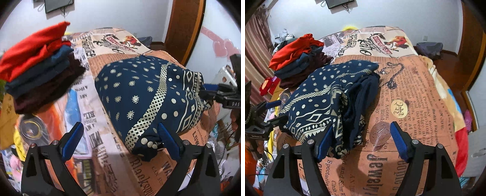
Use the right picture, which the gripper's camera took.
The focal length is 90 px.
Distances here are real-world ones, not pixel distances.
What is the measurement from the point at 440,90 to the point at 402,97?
157 mm

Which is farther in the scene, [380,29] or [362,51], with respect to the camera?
[380,29]

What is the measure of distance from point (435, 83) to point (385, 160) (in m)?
0.262

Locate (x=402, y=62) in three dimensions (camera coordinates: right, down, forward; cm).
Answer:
(14.5, -13.6, 29.4)

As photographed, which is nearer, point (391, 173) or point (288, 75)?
point (391, 173)

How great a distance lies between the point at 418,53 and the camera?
118.2 centimetres

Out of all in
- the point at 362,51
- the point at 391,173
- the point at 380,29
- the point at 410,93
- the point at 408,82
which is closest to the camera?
the point at 391,173

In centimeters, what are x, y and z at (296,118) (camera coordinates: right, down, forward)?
(-11.2, 3.1, 12.6)

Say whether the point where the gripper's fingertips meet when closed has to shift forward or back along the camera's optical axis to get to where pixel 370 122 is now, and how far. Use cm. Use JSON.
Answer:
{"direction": "forward", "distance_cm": 2.6}

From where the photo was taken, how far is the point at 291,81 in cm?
36.4

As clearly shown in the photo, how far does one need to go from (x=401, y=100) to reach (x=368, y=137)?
9.5 centimetres

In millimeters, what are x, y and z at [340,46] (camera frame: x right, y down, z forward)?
(-161, -387, 572)

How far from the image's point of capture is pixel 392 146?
12.5 cm

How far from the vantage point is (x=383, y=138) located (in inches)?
5.30

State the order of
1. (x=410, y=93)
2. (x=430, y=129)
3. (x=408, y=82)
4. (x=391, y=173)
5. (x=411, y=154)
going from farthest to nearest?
(x=408, y=82)
(x=410, y=93)
(x=430, y=129)
(x=391, y=173)
(x=411, y=154)

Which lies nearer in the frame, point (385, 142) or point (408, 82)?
point (385, 142)

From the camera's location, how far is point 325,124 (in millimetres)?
122

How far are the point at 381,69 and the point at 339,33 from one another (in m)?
0.635

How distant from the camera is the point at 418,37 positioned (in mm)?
1075

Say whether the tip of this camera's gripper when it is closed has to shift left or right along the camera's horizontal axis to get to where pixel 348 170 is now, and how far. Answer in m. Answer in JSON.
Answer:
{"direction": "left", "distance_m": 0.023}

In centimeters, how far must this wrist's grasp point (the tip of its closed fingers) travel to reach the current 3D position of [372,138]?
3.0

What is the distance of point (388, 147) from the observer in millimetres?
125

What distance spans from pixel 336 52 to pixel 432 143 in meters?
0.632

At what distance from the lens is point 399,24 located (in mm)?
980

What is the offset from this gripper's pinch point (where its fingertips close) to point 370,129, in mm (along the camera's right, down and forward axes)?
(12, 11, 19)

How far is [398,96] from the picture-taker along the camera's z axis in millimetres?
178

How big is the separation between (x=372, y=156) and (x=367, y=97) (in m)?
0.102
